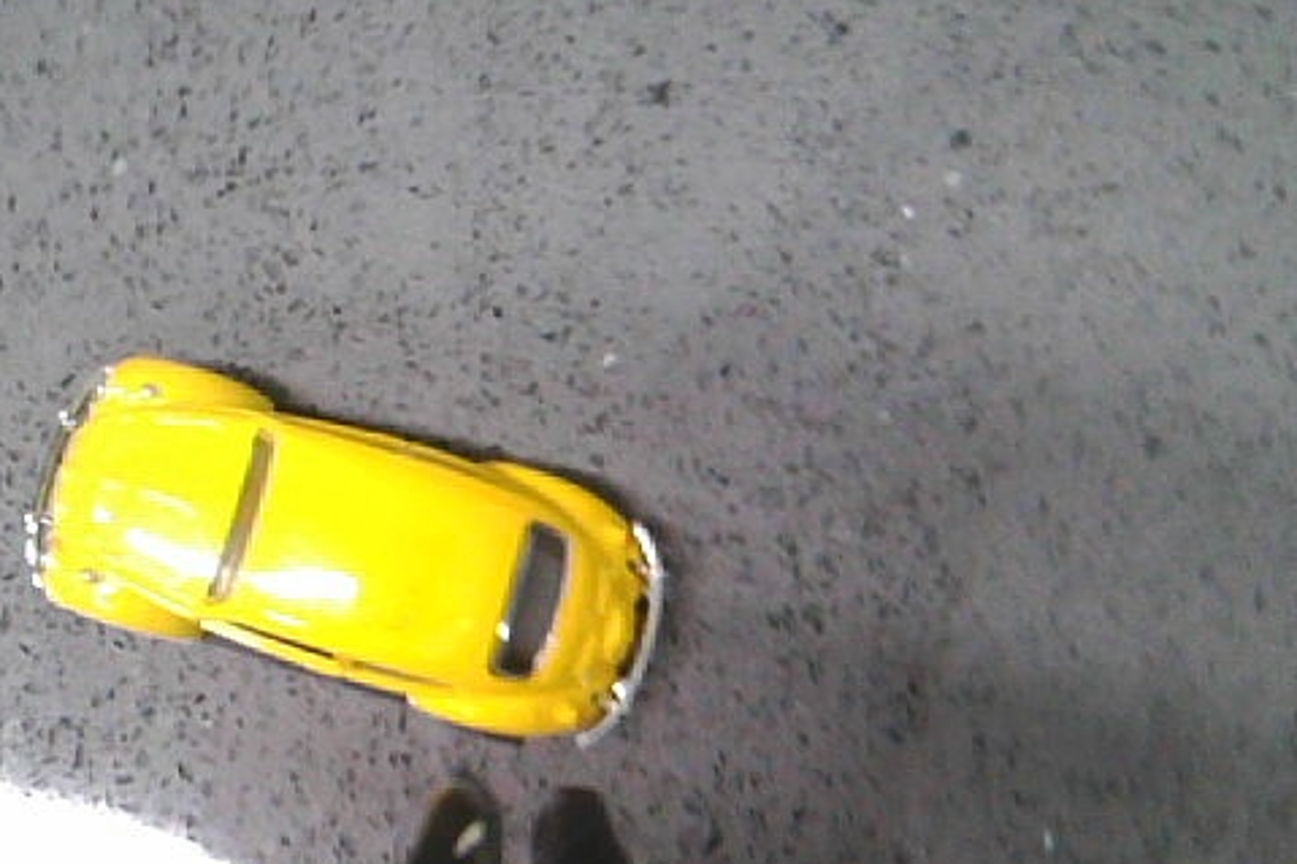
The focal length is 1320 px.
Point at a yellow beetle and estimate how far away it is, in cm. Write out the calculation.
Pixel: (475, 589)
Endpoints: (313, 670), (384, 434)
Size in pixels = sqrt((384 - 313)**2 + (670 - 434)**2) = 246 px
True size ~ 4.1 cm
Distance from the camera = focal length * true size / size in pixels = 1320 * 4.1 / 246 = 22.0 cm
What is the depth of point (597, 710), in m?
0.235
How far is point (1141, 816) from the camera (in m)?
0.250
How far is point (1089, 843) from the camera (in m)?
0.249
